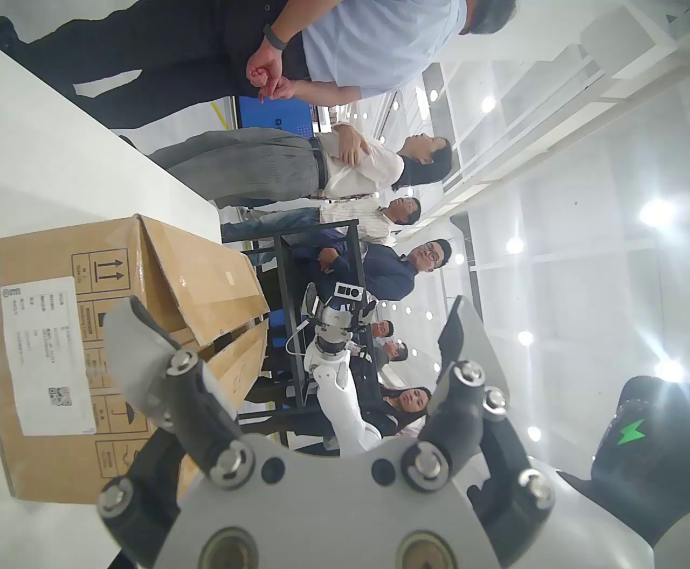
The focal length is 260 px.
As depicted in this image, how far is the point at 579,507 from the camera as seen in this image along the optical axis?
0.327 meters

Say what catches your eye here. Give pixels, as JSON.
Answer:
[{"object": "box", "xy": [111, 298]}]

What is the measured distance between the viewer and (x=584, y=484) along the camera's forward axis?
0.376m

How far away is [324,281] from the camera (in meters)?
1.556

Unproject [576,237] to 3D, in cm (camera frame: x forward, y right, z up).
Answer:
(405.2, 407.2, 85.5)

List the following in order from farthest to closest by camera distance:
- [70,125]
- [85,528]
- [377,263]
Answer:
[377,263], [70,125], [85,528]

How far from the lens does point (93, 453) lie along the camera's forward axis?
0.184 metres

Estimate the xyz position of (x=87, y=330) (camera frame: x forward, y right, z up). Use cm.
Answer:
(18.8, -18.6, -3.2)

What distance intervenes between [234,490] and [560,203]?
5980 millimetres

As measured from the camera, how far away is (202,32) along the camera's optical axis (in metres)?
0.660

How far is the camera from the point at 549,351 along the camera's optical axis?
4.427m

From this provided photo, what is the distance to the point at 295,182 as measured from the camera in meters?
1.095

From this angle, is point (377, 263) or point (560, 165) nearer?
point (377, 263)

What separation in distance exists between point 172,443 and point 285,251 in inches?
45.78

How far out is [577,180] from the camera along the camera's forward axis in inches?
157.27

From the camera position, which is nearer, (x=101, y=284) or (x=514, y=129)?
(x=101, y=284)

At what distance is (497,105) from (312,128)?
3.327 m

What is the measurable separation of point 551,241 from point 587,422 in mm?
3077
